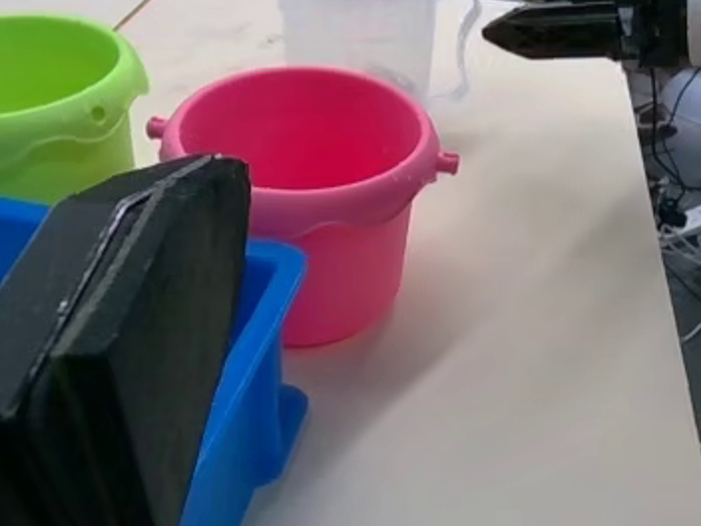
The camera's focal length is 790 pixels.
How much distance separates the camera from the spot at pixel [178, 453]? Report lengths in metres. About 0.077 m
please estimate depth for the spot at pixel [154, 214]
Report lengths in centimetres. About 7.4 cm
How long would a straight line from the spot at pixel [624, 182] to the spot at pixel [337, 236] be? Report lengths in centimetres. About 21.9 cm
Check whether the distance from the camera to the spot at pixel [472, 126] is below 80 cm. Yep
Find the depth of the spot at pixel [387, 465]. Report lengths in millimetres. About 310 mm
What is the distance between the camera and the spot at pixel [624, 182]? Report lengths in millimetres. About 441 mm
